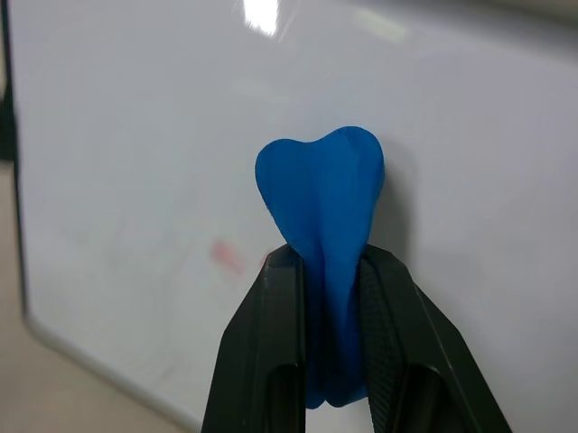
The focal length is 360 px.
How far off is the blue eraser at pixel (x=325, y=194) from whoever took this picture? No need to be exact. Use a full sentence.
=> The distance from the camera to the blue eraser at pixel (x=325, y=194) is 4 in.
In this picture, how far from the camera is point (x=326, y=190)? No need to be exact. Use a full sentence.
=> From the lens, point (x=326, y=190) is about 4 in away.
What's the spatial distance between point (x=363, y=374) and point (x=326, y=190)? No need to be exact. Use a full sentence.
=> The estimated distance from point (x=326, y=190) to point (x=363, y=374) is 2 in.
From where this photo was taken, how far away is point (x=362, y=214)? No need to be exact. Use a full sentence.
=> The scene depth at point (x=362, y=214) is 3 in.
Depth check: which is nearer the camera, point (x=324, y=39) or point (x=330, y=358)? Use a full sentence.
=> Of point (x=324, y=39) and point (x=330, y=358), nearest the camera position is point (x=330, y=358).
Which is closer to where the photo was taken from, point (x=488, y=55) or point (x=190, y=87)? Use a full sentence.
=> Weighing point (x=488, y=55) against point (x=190, y=87) for camera distance, the nearer is point (x=488, y=55).
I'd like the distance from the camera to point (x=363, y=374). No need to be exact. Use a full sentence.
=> The z-distance from the camera to point (x=363, y=374) is 3 in.
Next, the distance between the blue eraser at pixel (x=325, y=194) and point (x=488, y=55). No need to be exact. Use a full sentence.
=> The actual distance between the blue eraser at pixel (x=325, y=194) and point (x=488, y=55) is close to 2 in.
